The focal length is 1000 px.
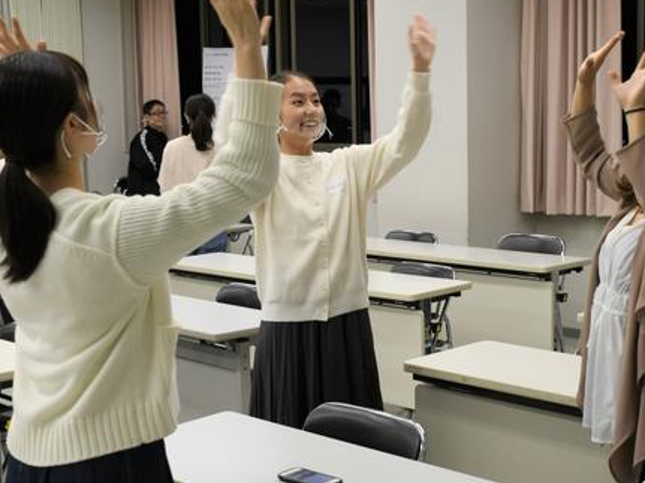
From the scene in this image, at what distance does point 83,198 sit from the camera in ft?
5.07

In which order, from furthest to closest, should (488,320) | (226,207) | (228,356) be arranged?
(488,320) > (228,356) > (226,207)

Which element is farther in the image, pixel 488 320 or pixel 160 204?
pixel 488 320

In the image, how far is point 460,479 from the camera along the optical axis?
219 cm

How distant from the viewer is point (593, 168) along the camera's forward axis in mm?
2668

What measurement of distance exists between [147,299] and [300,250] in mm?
1366

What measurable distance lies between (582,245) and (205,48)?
4222 mm

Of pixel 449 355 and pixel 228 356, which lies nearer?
pixel 449 355

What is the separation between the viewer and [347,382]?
2989mm

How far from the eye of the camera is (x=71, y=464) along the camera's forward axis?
160cm

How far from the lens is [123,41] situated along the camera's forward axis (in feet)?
33.2

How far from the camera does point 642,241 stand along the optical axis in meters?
2.30

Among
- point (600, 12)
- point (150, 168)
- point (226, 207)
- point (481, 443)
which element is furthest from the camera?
point (150, 168)

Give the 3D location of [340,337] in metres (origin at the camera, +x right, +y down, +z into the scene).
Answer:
(0.05, 0.29, 2.98)

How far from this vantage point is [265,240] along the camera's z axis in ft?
9.82

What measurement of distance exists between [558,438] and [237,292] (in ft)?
6.77

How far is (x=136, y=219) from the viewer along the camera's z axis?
4.84 feet

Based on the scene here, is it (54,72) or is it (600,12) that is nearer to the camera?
(54,72)

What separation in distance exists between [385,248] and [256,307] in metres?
1.83

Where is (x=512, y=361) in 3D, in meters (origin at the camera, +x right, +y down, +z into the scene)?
(0.62, 0.39, 3.27)

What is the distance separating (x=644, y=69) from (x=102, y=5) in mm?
8383

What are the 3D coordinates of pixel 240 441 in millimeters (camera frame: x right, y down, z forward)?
(-202, 493, 2472)

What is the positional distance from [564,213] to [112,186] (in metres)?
4.80
